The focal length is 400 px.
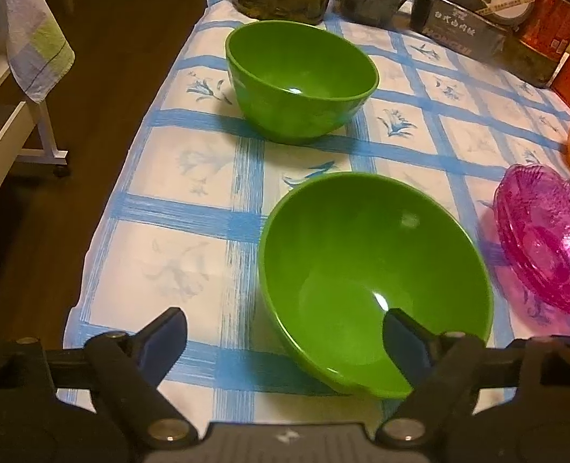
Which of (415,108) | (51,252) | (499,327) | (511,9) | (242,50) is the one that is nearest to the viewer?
(499,327)

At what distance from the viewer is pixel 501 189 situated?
34.8cm

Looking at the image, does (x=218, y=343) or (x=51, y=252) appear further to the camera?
(x=51, y=252)

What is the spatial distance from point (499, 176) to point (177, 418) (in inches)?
18.52

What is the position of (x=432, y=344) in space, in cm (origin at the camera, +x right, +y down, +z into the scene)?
(4.0, 3.1, 10.0)

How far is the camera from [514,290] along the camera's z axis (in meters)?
0.331

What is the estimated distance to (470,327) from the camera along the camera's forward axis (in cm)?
22.6

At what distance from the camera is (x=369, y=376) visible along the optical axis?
25.0 cm

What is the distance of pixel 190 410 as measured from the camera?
22.1cm

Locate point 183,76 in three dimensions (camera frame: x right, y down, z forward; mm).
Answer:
(-116, -176, 424)

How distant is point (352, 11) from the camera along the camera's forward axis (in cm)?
61.1

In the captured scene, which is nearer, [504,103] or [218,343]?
[218,343]

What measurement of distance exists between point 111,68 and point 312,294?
1247 mm

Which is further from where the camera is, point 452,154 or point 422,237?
point 452,154

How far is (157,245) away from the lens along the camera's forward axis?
11.29 inches

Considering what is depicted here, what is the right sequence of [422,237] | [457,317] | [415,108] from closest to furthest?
[457,317] → [422,237] → [415,108]

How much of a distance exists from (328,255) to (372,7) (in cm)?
50.7

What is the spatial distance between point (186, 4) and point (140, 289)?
1.698 m

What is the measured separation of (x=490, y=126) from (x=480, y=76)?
0.545 ft

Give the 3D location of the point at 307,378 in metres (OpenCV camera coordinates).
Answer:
(0.014, 0.096, 0.251)

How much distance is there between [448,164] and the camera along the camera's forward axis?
0.424 meters

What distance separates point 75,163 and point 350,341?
93.2 centimetres

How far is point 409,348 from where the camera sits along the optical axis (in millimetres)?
111
